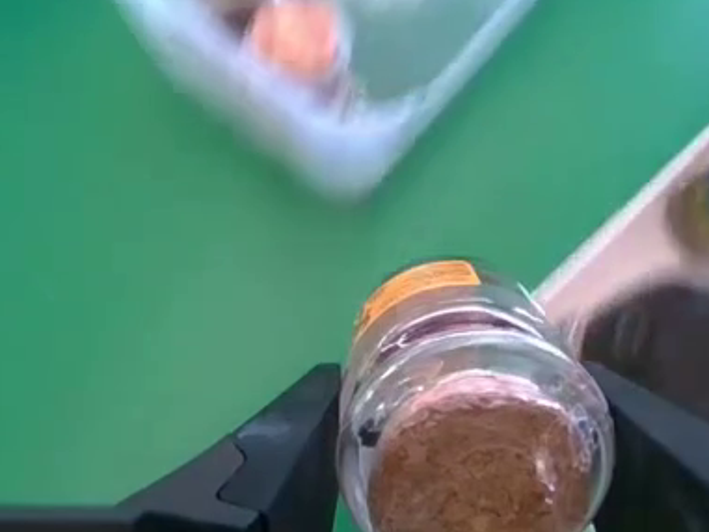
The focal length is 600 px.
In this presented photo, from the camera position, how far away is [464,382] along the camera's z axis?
0.243 ft

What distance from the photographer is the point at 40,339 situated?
245mm

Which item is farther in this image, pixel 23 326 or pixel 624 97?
pixel 624 97

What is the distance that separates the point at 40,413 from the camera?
0.779ft

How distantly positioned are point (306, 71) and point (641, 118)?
0.170 metres

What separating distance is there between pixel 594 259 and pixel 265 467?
0.754ft

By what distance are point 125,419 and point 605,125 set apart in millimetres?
248

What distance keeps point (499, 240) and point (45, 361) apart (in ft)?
0.636

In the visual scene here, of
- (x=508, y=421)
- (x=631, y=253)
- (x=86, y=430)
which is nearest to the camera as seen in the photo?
(x=508, y=421)

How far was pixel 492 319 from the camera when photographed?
8.7 cm

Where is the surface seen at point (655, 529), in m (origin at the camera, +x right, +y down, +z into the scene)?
(0.035, 0.031, 0.067)

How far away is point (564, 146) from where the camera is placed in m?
0.278

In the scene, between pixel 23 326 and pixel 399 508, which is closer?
pixel 399 508

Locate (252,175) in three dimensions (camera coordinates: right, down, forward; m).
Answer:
(-0.044, -0.039, 0.267)

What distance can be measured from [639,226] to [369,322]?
212 millimetres

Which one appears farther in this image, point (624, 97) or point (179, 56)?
point (624, 97)

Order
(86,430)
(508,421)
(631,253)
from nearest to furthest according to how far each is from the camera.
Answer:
(508,421) < (86,430) < (631,253)

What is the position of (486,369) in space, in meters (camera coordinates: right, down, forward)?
(0.017, 0.013, 0.076)

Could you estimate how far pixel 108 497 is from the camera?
23.1cm

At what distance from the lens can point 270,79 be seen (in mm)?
198

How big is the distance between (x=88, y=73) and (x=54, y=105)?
20mm

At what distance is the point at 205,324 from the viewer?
0.249 metres

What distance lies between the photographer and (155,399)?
0.241 metres
